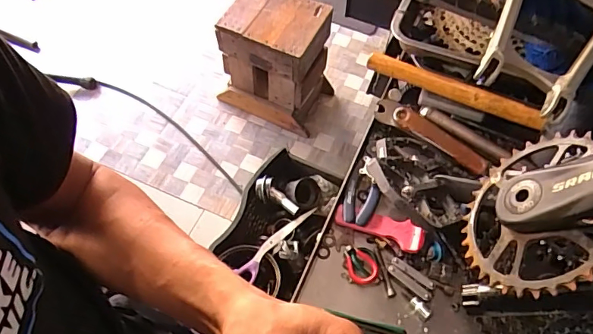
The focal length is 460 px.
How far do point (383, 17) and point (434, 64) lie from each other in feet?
2.10

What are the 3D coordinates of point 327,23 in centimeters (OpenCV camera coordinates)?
(10.0, -47.0, 150.5)

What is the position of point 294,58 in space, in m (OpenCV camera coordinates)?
(-0.006, -0.328, 1.387)

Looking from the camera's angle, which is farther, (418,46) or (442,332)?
(418,46)

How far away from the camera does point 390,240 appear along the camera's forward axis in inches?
23.82

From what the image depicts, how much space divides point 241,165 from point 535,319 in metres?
1.21

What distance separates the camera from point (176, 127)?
1702 millimetres

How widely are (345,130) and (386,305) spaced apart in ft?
3.96

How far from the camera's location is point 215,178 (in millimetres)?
1613

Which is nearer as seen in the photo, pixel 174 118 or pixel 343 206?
pixel 343 206

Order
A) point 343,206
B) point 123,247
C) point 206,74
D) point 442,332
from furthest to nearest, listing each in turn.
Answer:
1. point 206,74
2. point 343,206
3. point 442,332
4. point 123,247

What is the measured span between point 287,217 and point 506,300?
0.39m

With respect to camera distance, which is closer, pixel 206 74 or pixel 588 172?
pixel 588 172

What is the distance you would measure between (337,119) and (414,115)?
3.563 feet

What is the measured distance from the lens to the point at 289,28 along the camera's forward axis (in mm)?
1408

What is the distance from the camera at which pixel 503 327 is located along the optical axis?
0.54 m

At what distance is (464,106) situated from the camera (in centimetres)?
67.1

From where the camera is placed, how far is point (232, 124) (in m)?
1.73

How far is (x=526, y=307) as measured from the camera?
36.0 centimetres

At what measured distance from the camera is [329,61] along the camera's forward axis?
1.85 m

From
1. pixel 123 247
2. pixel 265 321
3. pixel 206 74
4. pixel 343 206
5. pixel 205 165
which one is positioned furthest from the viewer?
pixel 206 74

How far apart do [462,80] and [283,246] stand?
36.7 cm

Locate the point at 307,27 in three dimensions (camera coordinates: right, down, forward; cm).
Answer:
(3.4, -42.7, 141.2)
